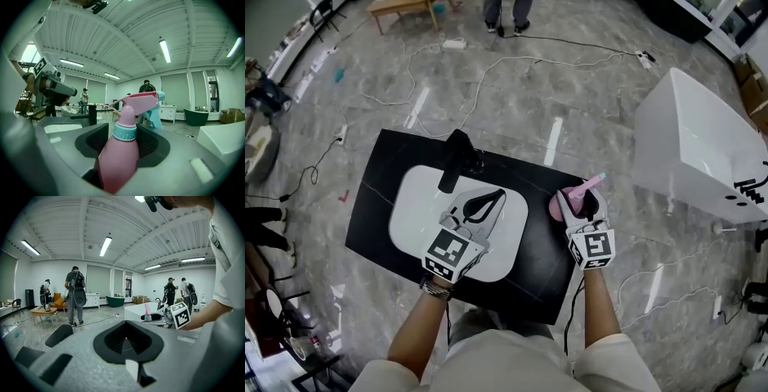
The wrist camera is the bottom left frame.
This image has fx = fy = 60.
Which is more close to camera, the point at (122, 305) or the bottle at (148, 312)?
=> The bottle at (148, 312)
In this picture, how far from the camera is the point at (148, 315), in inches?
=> 9.1 in
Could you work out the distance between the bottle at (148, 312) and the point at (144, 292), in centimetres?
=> 547.2 cm
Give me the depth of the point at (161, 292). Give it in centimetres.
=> 412.3 cm
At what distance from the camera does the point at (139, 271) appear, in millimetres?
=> 4709 mm
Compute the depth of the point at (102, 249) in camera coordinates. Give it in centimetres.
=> 182.0 cm
